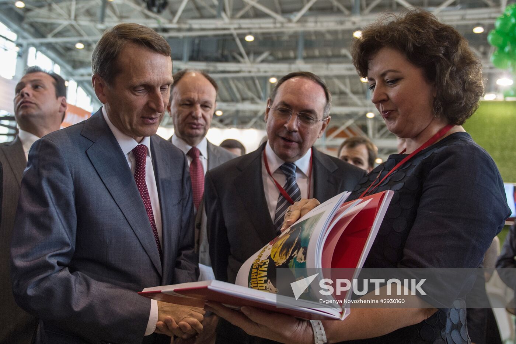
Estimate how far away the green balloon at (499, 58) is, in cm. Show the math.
Edge pixels: (499, 50), (499, 68)
Physical size ≈ 16.8 cm
Size in pixels = 68 - 50 = 18 px
Focal length ≈ 440 px
Depth = focal length * physical size / size in pixels = 440 * 16.8 / 18 = 410.7 cm
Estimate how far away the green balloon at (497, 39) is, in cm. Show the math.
Edge pixels: (489, 32), (505, 46)
Physical size ≈ 19.8 cm
Size in pixels = sqrt((505 - 489)^2 + (46 - 32)^2) = 21 px
Depth = focal length * physical size / size in pixels = 440 * 19.8 / 21 = 414.9 cm
